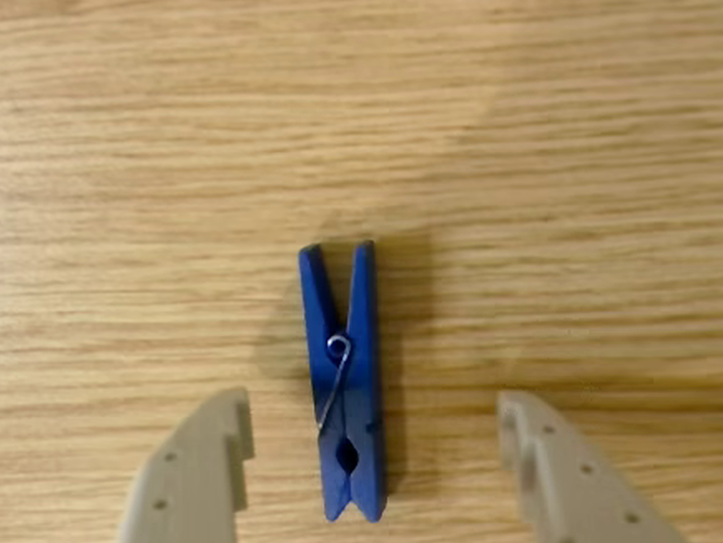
Q: In this picture, how far from the camera is the point at (651, 363)? Use mm. A rough figure will do. Digits only.
A: 128
Q: Point to a blue peg, then give the depth in mm.
A: (346, 381), 136 mm
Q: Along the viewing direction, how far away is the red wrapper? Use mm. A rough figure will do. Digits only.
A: not in view
Q: Could you estimate how far the point at (105, 186) is from the camera? Use mm. A rough figure will do. Digits only.
A: 147
